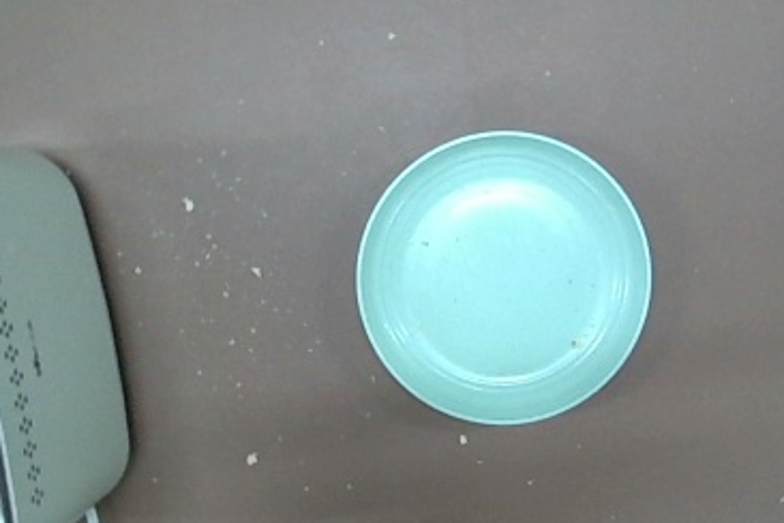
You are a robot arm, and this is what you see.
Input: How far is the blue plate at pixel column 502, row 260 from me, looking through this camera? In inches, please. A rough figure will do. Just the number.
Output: 23
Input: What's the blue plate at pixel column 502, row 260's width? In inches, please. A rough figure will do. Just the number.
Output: 8
